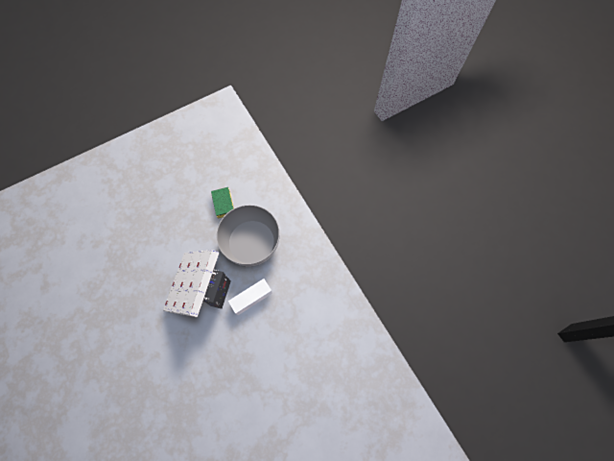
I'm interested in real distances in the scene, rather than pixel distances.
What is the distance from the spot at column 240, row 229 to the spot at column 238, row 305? about 0.244 meters
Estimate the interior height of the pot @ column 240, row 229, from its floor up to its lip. about 0.075 meters
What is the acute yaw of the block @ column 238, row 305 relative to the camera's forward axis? about 57 degrees
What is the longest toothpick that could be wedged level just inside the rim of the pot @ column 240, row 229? about 0.176 meters
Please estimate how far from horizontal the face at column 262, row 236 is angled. about 0 degrees
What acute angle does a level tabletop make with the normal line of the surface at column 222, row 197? about 90 degrees
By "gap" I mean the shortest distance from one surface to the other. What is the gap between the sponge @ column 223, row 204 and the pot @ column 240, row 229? about 0.027 meters
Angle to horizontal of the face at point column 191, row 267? about 46 degrees
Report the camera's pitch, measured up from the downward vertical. about 20 degrees
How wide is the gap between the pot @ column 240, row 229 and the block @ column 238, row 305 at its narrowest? about 0.044 meters
